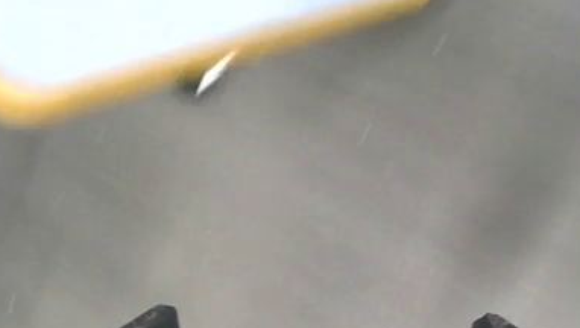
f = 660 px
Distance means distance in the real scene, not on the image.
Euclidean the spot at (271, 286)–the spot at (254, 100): 0.102 metres.
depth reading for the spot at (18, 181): 0.430 metres.
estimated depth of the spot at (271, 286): 0.362 metres.
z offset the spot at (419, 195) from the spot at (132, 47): 0.112 metres.
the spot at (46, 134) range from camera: 0.423 metres.
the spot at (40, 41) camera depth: 0.209 metres.
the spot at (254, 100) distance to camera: 0.370 metres.
